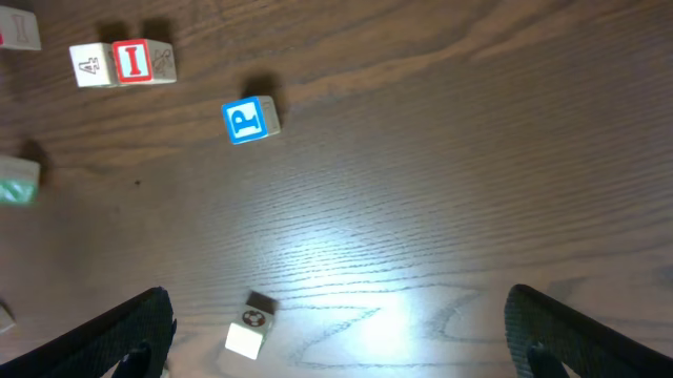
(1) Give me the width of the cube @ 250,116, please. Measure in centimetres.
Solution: 3.8 centimeters.
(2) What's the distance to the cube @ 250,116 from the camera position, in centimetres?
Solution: 24.6 centimeters.
